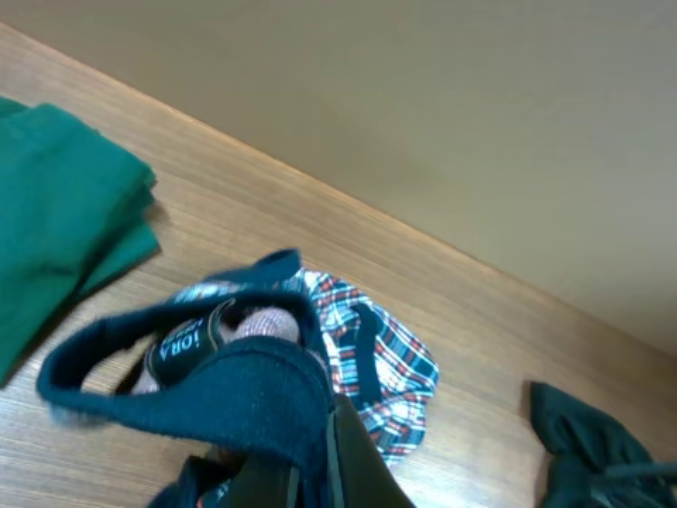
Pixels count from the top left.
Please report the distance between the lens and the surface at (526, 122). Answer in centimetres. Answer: 54.0 centimetres.
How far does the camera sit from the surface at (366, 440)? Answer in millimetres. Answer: 72 millimetres.
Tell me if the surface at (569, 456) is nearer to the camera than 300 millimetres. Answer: No.
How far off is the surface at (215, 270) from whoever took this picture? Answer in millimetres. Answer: 548 millimetres.
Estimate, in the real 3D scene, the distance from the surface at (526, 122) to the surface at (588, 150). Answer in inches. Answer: 3.4 inches.
